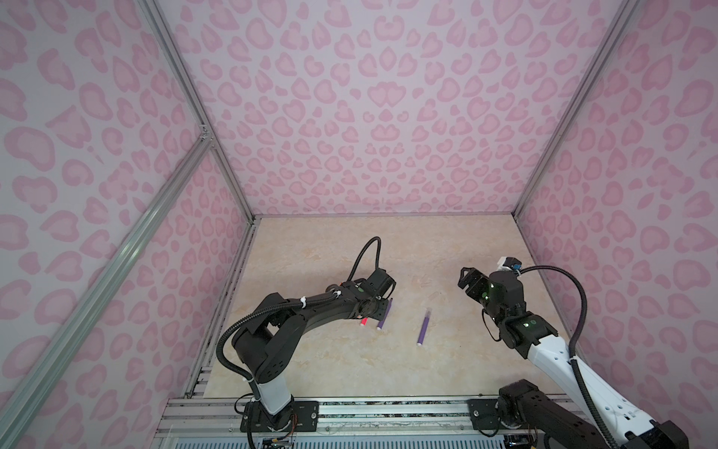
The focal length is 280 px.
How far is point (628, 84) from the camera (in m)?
0.738
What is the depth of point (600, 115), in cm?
83.0
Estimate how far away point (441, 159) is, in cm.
106.6
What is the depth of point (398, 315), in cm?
93.9
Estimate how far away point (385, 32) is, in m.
0.767
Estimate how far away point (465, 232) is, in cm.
118.0
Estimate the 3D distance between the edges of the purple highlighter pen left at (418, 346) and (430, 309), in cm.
13.3
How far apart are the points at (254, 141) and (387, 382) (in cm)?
90.9
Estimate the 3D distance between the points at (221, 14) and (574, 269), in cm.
130.3
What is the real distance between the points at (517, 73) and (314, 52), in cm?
60.6
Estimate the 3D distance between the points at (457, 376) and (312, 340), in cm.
45.2
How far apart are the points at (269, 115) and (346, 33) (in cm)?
34.9
